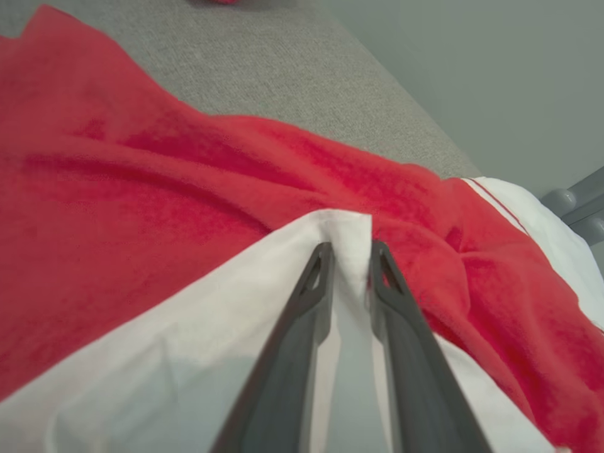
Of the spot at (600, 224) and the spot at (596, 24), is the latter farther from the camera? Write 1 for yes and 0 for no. 0
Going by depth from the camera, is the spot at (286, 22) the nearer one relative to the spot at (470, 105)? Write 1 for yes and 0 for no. 1
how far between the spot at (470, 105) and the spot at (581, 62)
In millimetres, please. About 151 mm apart.
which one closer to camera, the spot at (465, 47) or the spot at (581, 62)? It looks like the spot at (581, 62) is nearer.
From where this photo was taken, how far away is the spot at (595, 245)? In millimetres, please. It's 412 mm away.
